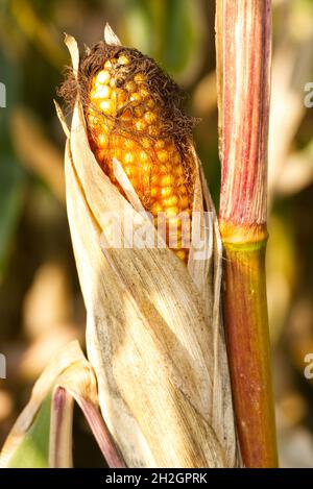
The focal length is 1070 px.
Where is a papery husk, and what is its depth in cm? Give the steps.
Pixel: (149, 324)
Endpoints: (68, 37), (193, 465)
Size in the image = sqrt((193 - 68)**2 + (465 - 37)**2) = 446 px
True size ~ 18.7 cm
Distance = focal length * true size / size in the image = 1070 * 18.7 / 446 = 44.9 cm
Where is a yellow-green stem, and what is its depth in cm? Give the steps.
Pixel: (249, 350)
Endpoints: (241, 242), (258, 465)
Size in the image = sqrt((258 - 241)**2 + (465 - 242)**2) = 224 px
True size ~ 9.2 cm
Distance = focal length * true size / size in the image = 1070 * 9.2 / 224 = 43.9 cm
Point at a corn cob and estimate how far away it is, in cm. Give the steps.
Pixel: (140, 143)
Endpoints: (102, 64), (186, 262)
Size in the image = sqrt((186 - 102)**2 + (262 - 64)**2) = 215 px
True size ~ 8.7 cm
Distance = focal length * true size / size in the image = 1070 * 8.7 / 215 = 43.3 cm
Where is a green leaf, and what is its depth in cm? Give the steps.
Pixel: (34, 441)
Endpoints: (25, 467), (50, 394)
Size in the image = sqrt((50 - 25)**2 + (467 - 394)**2) = 77 px
True size ~ 3.4 cm
Distance = focal length * true size / size in the image = 1070 * 3.4 / 77 = 47.2 cm
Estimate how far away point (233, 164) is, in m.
0.424
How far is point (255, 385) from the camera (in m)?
0.440
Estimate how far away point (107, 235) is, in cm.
44.6
